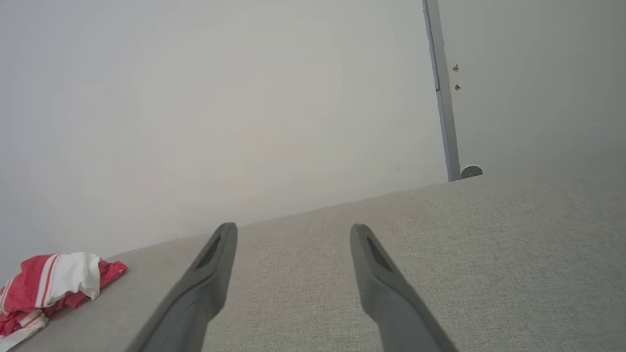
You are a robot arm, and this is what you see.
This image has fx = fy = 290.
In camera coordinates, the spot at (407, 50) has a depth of 21.4 inches.
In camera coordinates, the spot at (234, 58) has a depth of 22.9 inches.
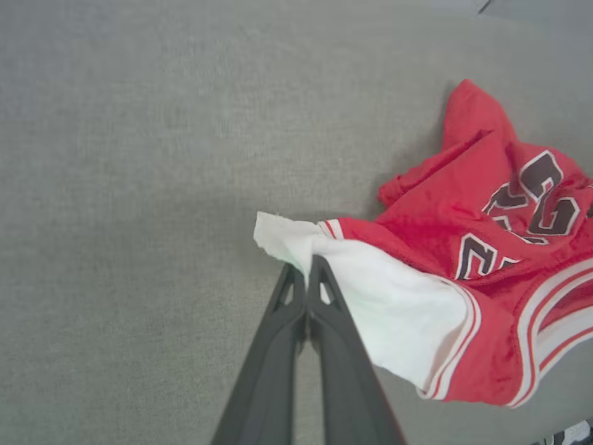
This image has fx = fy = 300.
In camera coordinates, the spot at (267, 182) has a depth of 9.7 inches.
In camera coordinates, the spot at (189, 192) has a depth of 9.1 inches.
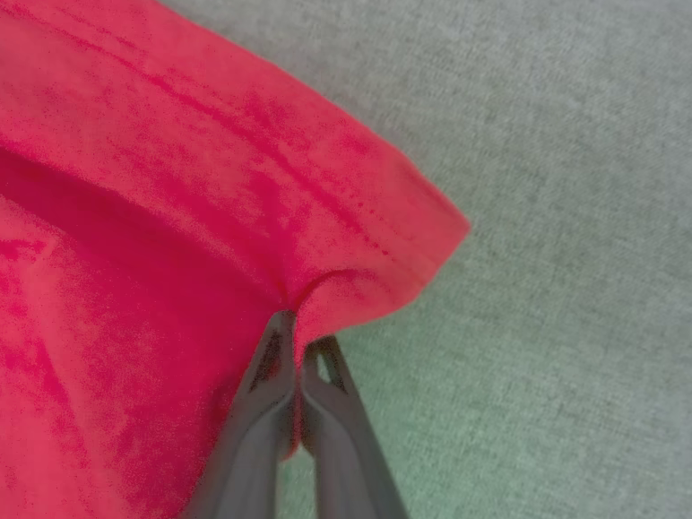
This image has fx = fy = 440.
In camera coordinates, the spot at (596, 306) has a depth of 5.7 inches.
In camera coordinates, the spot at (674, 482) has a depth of 6.0 inches.
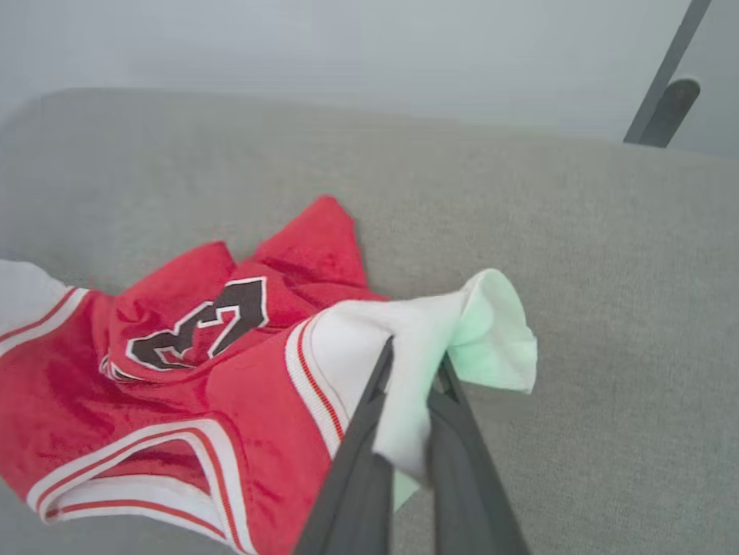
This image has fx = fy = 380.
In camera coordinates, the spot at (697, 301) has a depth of 10.2 inches.
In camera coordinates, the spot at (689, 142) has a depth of 21.4 inches.
